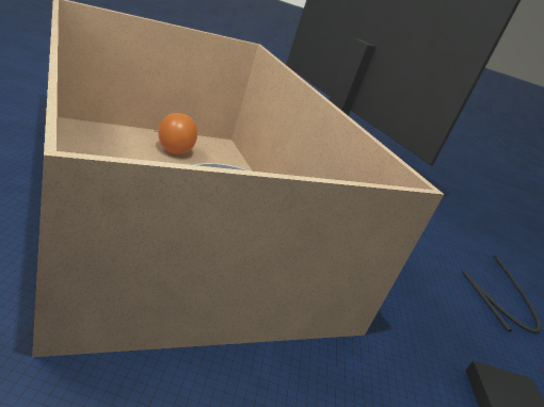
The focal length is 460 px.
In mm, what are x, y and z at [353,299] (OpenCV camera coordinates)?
(99, 117, 561)

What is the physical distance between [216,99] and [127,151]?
0.790 feet

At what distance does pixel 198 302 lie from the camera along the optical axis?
47.0 centimetres

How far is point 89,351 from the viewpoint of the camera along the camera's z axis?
0.45 m

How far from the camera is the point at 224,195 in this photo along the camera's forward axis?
40.9 centimetres

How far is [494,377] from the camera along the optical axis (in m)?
0.59

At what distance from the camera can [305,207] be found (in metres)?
0.45

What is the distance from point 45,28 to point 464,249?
134.3cm

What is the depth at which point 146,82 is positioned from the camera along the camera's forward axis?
919mm

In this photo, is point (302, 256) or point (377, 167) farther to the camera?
point (377, 167)

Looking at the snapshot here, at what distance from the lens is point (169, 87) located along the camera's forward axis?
941 millimetres

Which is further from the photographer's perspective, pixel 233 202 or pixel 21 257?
pixel 21 257

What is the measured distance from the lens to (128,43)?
0.87 metres

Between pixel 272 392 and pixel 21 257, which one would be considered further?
pixel 21 257

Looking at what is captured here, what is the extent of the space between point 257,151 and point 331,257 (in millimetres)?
466

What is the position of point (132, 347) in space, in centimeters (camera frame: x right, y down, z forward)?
(-14.6, 15.2, 47.2)

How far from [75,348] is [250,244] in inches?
8.00
